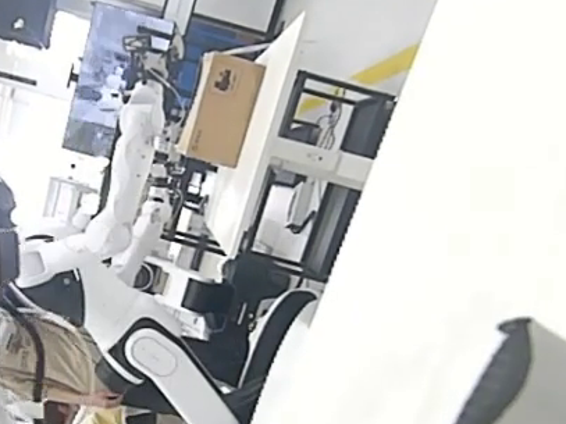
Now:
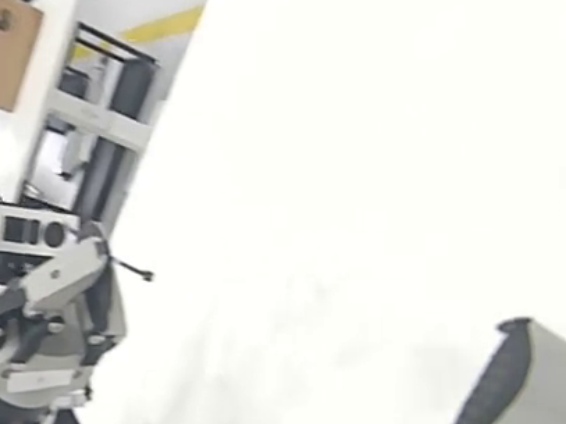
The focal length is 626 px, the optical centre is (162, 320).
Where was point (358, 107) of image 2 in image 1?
out of view
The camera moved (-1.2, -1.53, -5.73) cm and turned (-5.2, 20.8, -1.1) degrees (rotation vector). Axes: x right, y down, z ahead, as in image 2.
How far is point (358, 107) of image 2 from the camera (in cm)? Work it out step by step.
Match in image 1: out of view, so can't triangulate
Depth by eye ≈ 39.6 cm
